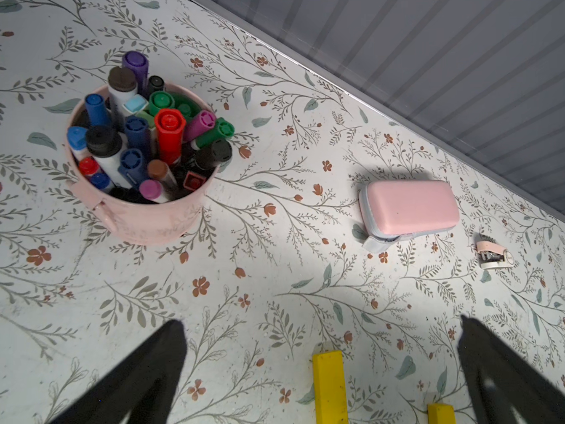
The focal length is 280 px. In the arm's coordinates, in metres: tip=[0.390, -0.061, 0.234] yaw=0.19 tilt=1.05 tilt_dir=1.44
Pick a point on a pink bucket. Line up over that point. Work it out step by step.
Pink bucket: pixel (142, 224)
Spot straight below the gripper: (209, 334)
Error right in the image ≈ -0.071 m
Error up in the image ≈ 0.066 m
Image right, in the arm's axes = (cos(yaw), sin(yaw)) = (cos(0.19), sin(0.19)) = (0.982, 0.189)
Image up, in the arm's axes = (-sin(yaw), cos(yaw)) = (-0.189, 0.982)
Move = error right * image right + error up * image up = -0.071 * (0.982, 0.189) + 0.066 * (-0.189, 0.982) = (-0.082, 0.051) m
Target = tip + move = (0.390, -0.061) + (-0.082, 0.051) = (0.308, -0.010) m
Distance to move = sqrt((-0.082)^2 + 0.051^2) = 0.097 m
Lined up already (within 0.02 m)? 0.097 >= 0.02, so no
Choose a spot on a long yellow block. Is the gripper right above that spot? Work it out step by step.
Long yellow block: pixel (327, 363)
Spot straight below the gripper: (209, 334)
Error right in the image ≈ 0.116 m
Error up in the image ≈ -0.023 m
Image right, in the arm's axes = (cos(yaw), sin(yaw)) = (cos(0.19), sin(0.19)) = (0.982, 0.189)
Image up, in the arm's axes = (-sin(yaw), cos(yaw)) = (-0.189, 0.982)
Move = error right * image right + error up * image up = 0.116 * (0.982, 0.189) + (-0.023) * (-0.189, 0.982) = (0.118, -0.001) m
Target = tip + move = (0.390, -0.061) + (0.118, -0.001) = (0.508, -0.062) m
Distance to move = sqrt(0.118^2 + (-0.001)^2) = 0.118 m
Lined up (within 0.02 m)? 0.118 >= 0.02, so no
